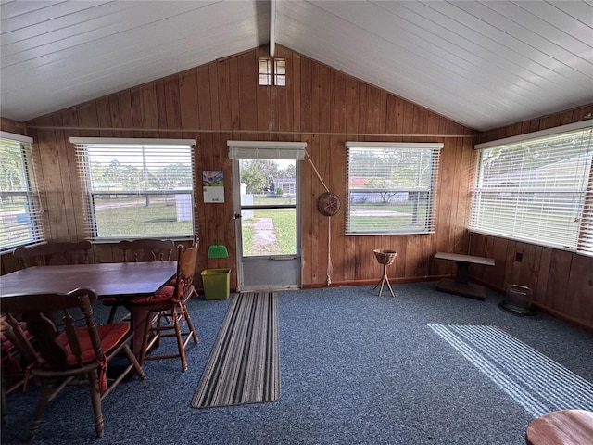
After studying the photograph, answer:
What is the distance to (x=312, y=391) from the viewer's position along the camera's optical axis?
68.0 inches

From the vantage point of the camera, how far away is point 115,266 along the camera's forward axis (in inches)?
87.8

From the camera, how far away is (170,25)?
6.97ft

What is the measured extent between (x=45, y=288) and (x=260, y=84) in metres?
2.90

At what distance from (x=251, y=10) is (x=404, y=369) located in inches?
134

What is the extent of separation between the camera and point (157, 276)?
6.31 feet

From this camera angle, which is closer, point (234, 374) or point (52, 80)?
point (234, 374)

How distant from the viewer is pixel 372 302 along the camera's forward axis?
3102mm

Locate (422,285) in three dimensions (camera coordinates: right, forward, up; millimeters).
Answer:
(1841, 3680, -910)

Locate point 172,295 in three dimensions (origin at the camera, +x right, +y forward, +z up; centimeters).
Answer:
(-100, 204, -59)

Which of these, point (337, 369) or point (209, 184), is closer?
point (337, 369)

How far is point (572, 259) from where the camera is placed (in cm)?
258

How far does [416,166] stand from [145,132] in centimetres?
357

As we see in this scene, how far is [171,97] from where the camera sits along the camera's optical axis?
3.07m

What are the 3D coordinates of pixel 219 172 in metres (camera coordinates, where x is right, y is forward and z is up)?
(-0.98, 3.21, 0.63)

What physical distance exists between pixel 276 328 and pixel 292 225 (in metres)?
1.41

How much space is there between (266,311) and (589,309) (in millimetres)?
3218

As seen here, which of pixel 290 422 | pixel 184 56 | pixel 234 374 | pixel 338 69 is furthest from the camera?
pixel 338 69

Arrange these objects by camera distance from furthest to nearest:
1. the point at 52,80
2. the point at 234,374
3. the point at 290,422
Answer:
the point at 52,80
the point at 234,374
the point at 290,422

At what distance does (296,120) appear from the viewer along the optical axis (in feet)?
10.7

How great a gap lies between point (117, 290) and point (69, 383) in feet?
2.37

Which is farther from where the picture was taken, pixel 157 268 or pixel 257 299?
pixel 257 299

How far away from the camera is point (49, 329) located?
1279mm
